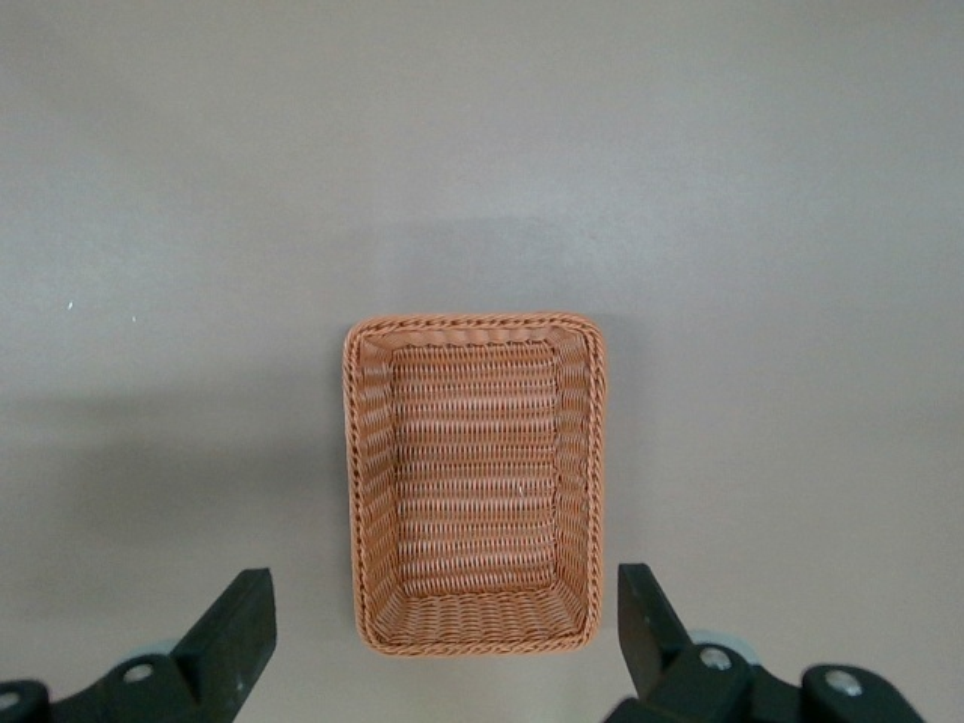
the basket near (473, 413) physical width ... 238 mm
